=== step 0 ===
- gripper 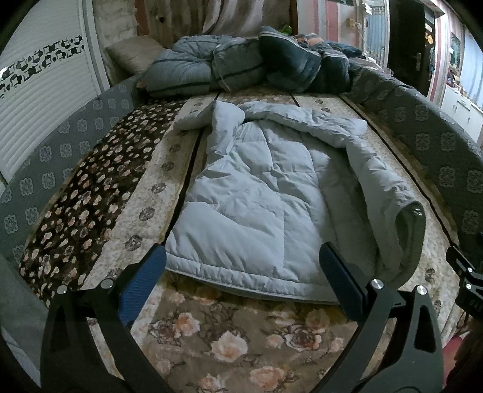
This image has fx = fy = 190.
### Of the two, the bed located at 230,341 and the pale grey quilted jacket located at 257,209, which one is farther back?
Between the bed located at 230,341 and the pale grey quilted jacket located at 257,209, the more distant from the lens is the pale grey quilted jacket.

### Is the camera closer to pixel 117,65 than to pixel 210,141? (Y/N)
N

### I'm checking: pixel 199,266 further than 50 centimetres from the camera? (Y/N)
N

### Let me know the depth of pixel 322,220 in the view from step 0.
The distance between the lens and pixel 322,220 in the view from step 0 is 31.5 centimetres.

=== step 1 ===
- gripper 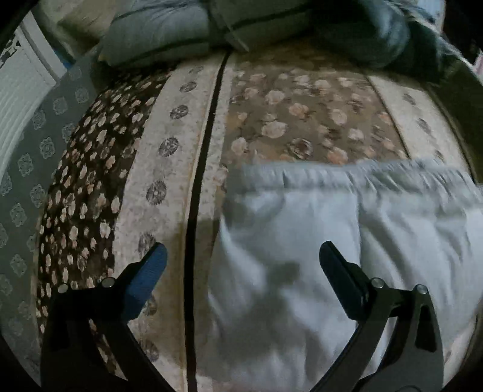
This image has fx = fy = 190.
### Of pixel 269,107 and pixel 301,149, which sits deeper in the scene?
Between pixel 269,107 and pixel 301,149, the greater distance from the camera belongs to pixel 269,107.

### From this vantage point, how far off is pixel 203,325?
From the lens, pixel 203,325 is about 22.3 centimetres away.

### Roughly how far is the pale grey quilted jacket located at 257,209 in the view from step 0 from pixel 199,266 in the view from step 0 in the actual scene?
A straight line from the pale grey quilted jacket located at 257,209 in the view from step 0 to pixel 199,266 in the view from step 0 would be 14.0 centimetres long.

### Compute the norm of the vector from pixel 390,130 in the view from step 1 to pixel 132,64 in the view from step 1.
The straight-line distance between pixel 390,130 in the view from step 1 and pixel 132,64 in the view from step 1 is 86.9 centimetres.

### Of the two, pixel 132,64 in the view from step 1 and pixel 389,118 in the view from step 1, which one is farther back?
Out of pixel 132,64 in the view from step 1 and pixel 389,118 in the view from step 1, the one further from the camera is pixel 132,64 in the view from step 1.

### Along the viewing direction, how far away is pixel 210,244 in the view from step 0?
Along the camera's viewing axis, pixel 210,244 in the view from step 0 is 26.3 centimetres out.

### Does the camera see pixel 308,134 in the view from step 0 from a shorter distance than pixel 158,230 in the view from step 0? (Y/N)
N

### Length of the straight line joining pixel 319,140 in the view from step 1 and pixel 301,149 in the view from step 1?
The estimated distance from pixel 301,149 in the view from step 1 to pixel 319,140 in the view from step 1 is 3.9 centimetres.

